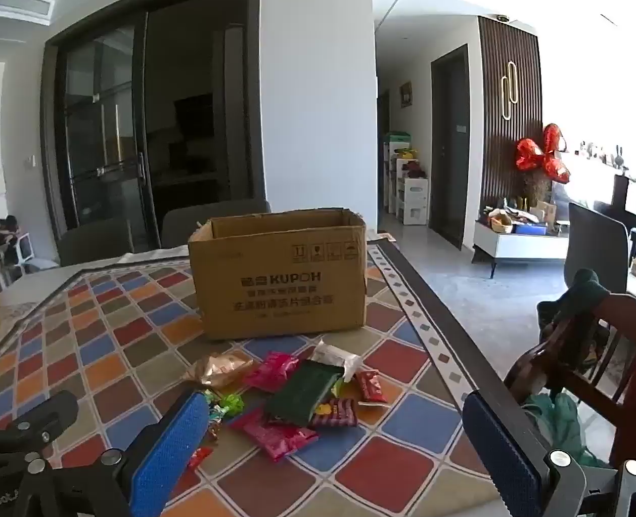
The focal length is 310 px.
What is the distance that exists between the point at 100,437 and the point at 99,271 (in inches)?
27.33

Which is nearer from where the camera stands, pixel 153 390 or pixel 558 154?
pixel 153 390

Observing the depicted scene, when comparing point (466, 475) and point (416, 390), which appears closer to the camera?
point (466, 475)

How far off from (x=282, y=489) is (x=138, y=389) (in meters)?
0.241

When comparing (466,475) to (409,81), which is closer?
(466,475)

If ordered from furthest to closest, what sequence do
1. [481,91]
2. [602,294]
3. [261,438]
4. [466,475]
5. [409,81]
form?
[409,81], [481,91], [602,294], [261,438], [466,475]

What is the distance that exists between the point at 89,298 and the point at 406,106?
4428mm

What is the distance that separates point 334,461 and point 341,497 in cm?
4.1

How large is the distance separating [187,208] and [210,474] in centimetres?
87.9

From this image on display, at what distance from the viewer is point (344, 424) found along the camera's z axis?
0.268 m

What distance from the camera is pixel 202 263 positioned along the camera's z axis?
38.1cm

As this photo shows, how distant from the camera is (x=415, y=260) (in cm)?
271.7

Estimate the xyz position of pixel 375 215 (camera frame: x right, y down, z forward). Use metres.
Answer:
(0.316, -0.244, 1.707)

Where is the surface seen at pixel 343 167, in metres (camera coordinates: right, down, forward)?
(0.130, -0.486, 1.604)

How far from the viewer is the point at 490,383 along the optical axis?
306 millimetres

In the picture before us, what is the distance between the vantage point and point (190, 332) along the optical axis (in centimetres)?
45.6

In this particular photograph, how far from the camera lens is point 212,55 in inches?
61.95

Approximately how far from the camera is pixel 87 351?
40.6 centimetres

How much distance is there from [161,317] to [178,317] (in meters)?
0.039

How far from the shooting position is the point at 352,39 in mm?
1356

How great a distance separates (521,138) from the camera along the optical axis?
2.204 m

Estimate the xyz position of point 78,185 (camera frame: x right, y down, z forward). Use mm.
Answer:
(-1628, -555, 1628)

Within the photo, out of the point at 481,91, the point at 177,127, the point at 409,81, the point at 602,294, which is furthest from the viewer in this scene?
the point at 409,81
